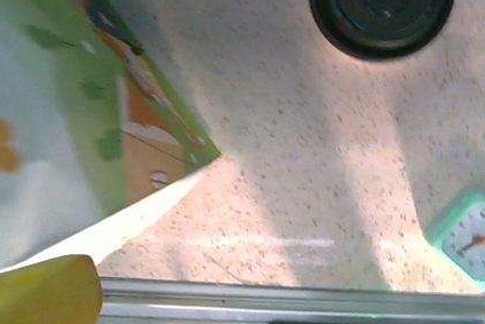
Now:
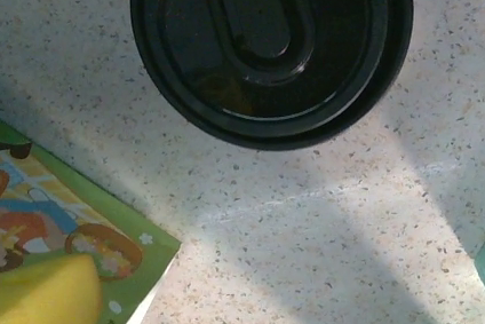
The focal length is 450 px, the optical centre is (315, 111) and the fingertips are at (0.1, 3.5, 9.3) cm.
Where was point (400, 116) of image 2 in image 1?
[402, 109]
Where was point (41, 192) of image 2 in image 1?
[145, 80]
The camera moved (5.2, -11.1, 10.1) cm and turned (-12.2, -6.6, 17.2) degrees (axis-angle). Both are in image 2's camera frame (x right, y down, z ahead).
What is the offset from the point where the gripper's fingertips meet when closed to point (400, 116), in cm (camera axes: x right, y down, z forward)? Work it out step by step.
In image 1: (402, 109)
Lens distortion: small
With the camera's turn undone = (402, 109) rotated by (12.2, 6.6, -17.2) degrees = (441, -24)
Parallax in y = -24 − 116 = -140 px
Pixels from centre = -24 − 111 = -135 px
Depth = (focal length × move down − pixels from centre × move ahead) ÷ parallax = (450 × (-11.1) − (-135) × 10.1) ÷ (-140) = (-4995 − (-1363.5)) ÷ (-140) = -3631.5 ÷ (-140) = 25.9 cm
Right of the camera = (x − centre x) × depth ÷ focal length = (400 − 315) × 25.9 ÷ 450 = 4.9 cm
Down from the camera = (y − centre y) × depth ÷ focal length = (116 − 111) × 25.9 ÷ 450 = 0.3 cm
Offset = (right, down, depth) − fingertips = (4.9, 0.3, 25.9) − (0.1, 3.5, 9.3) = (4.8, -3.2, 16.6) cm
Between the fingers? no
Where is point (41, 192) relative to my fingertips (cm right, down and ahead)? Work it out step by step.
In image 1: (145, 80)
Lens distortion: small
With the camera's turn undone = (145, 80) rotated by (12.2, 6.6, -17.2) degrees = (182, 30)
Parallax in y = 30 − 192 = -162 px
Pixels from centre = 30 − 111 = -81 px
Depth = (focal length × move down − pixels from centre × move ahead) ÷ parallax = (450 × (-11.1) − (-81) × 10.1) ÷ (-162) = (-4995 − (-818.1)) ÷ (-162) = -4176.9 ÷ (-162) = 25.8 cm
Right of the camera ≈ -15.9 cm
Down from the camera ≈ 4.8 cm
Offset = (right, down, depth) − fingertips = (-15.9, 4.8, 25.8) − (0.1, 3.5, 9.3) = (-16.0, 1.3, 16.5) cm
Between the fingers? no
